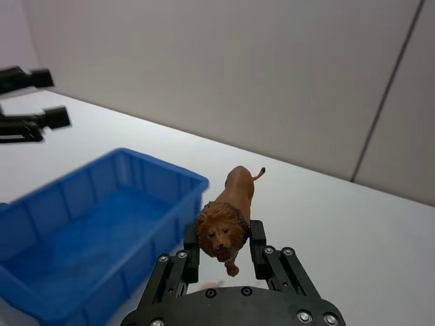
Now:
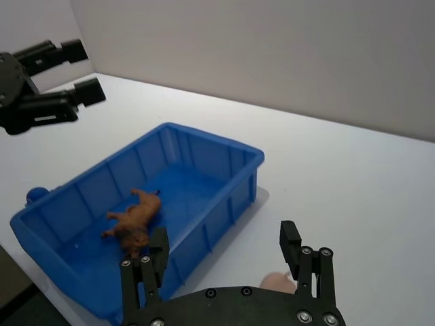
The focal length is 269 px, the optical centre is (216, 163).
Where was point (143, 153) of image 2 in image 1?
[95, 175]
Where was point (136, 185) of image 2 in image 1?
[86, 206]
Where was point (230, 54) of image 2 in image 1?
[184, 91]
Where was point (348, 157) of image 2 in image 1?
[280, 188]
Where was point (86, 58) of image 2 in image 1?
[52, 85]
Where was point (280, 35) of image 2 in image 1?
[228, 80]
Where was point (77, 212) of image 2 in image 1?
[22, 230]
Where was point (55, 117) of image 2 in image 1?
[22, 137]
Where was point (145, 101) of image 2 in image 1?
[98, 125]
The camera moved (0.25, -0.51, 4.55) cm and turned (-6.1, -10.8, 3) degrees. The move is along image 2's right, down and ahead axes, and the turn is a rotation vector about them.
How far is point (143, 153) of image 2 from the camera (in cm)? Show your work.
Match in image 1: (95, 175)
Lens distortion: small
Without the rotation = (95, 175) rotated by (6.1, 10.8, -3) degrees = (152, 151)
Disparity in x = 152 − 143 = 9 px, too small to triangulate
Depth ≈ 38.6 cm
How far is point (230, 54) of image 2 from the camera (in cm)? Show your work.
Match in image 1: (184, 91)
Lens distortion: small
Without the rotation = (184, 91) rotated by (6.1, 10.8, -3) degrees = (230, 60)
Disparity in y = 60 − 54 = 6 px, too small to triangulate
Depth ≈ 55.4 cm
